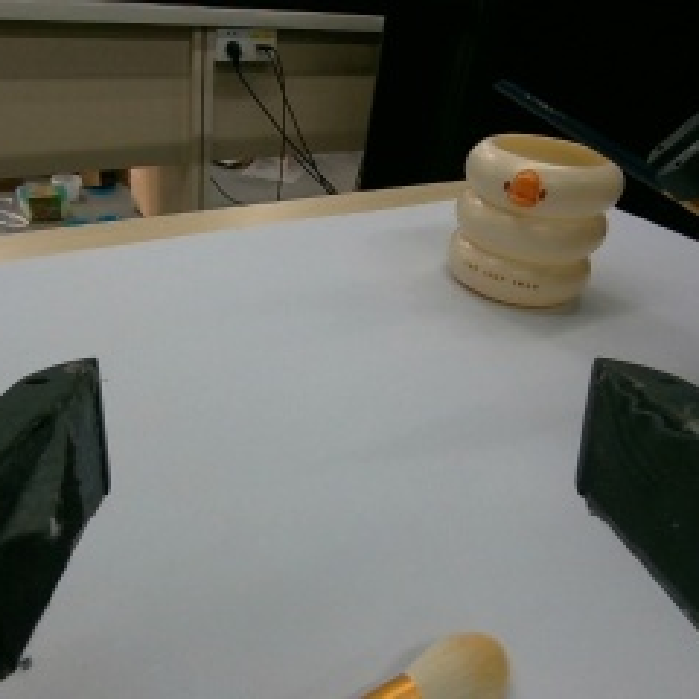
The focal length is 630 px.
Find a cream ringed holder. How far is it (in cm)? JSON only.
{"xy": [534, 219], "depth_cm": 41.2}
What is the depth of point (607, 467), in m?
0.09
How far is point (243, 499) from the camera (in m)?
0.27
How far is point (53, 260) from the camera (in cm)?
45.0
